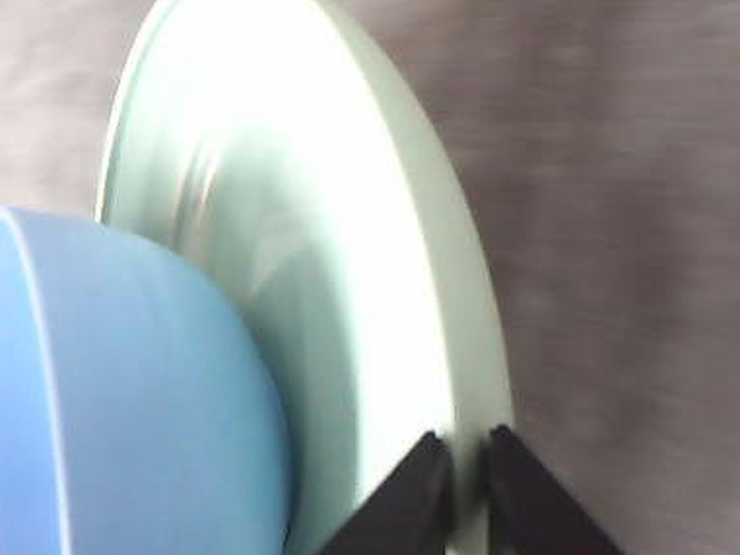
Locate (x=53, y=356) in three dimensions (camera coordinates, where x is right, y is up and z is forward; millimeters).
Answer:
(-55, -14, 162)

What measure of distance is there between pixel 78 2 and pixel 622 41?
12.05 inches

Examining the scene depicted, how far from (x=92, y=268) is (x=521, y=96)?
133 mm

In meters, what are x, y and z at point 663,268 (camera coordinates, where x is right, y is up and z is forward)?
(0.072, 0.002, 0.211)

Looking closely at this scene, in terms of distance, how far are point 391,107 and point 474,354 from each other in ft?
0.13

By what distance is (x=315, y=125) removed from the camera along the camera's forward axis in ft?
0.60

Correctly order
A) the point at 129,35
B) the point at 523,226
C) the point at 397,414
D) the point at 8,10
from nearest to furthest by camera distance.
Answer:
the point at 397,414, the point at 523,226, the point at 129,35, the point at 8,10

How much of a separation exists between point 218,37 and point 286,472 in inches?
3.98

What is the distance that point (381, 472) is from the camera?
0.16 metres

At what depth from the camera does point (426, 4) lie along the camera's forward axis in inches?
11.25

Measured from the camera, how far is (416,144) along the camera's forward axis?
0.436 feet

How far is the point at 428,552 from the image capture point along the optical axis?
0.10 meters

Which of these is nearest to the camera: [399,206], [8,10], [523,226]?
[399,206]

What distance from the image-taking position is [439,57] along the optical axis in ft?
0.91

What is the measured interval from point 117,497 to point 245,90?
0.322 feet

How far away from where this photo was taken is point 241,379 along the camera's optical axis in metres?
0.18

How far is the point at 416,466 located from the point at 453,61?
0.19m

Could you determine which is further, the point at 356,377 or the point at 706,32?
the point at 706,32

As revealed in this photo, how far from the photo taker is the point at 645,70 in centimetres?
22.5

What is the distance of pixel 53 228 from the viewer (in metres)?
0.19

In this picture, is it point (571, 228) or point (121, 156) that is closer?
point (571, 228)

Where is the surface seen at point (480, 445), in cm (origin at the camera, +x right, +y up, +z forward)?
(1.5, -2.3, 11.7)
